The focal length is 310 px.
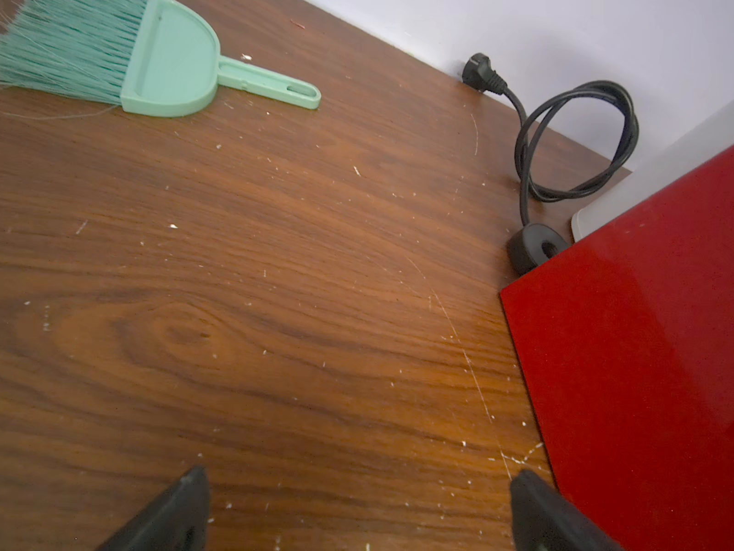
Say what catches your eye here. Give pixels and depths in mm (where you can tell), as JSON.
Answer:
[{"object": "red machine", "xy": [679, 334], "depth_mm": 154}, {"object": "black power cable", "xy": [574, 138]}]

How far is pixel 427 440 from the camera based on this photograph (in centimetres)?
17.6

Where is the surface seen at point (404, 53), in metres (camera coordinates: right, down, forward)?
(0.046, -0.255, 0.392)

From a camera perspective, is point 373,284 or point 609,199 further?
point 609,199

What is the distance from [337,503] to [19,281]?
17.7cm

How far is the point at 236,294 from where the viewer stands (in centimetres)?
17.2

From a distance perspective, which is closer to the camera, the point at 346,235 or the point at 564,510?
the point at 564,510

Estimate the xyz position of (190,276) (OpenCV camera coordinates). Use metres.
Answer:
(-0.098, 0.001, 0.166)

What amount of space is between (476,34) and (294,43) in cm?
24.1

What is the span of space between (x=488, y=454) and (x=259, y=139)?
0.255 m

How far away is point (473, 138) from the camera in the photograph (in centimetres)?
36.0

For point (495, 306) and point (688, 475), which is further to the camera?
point (495, 306)

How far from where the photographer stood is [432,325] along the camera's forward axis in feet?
0.707

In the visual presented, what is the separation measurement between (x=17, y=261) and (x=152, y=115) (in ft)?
0.379

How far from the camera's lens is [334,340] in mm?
182

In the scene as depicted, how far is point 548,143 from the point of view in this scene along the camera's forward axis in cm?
43.4

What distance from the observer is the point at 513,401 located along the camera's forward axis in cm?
21.2

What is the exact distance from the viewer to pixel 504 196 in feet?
1.081
